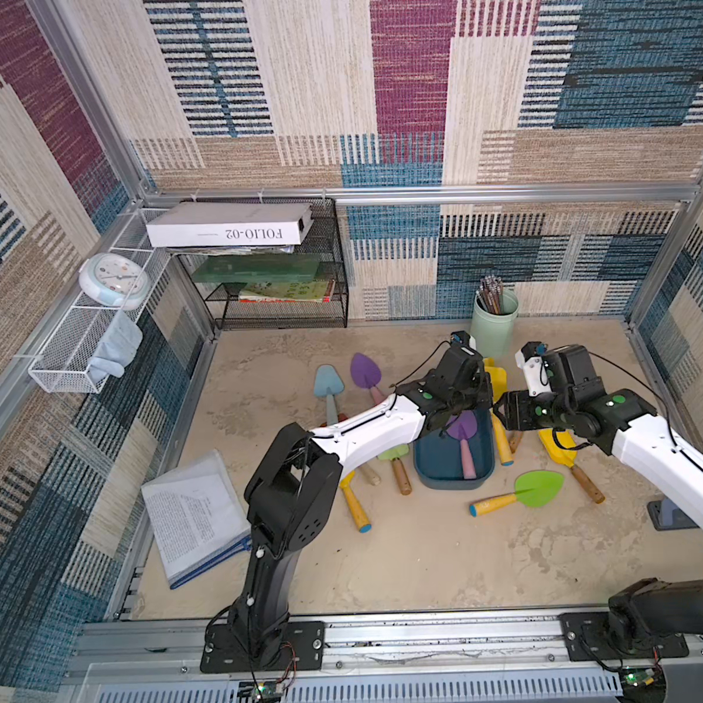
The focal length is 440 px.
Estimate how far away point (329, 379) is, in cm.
109.7
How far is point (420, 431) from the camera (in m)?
0.662
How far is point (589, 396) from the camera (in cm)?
63.2
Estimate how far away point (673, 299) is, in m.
1.102
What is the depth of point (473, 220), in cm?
103.7
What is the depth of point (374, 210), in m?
1.010
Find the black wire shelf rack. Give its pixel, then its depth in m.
(304, 288), 1.033 m
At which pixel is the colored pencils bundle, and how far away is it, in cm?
(490, 291), 105.2 cm
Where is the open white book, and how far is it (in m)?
(211, 529), 0.875 m
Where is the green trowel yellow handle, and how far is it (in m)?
(536, 488), 0.927 m
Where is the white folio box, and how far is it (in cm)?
(275, 223), 79.9 cm
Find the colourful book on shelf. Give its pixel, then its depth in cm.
(313, 291), 102.6 cm
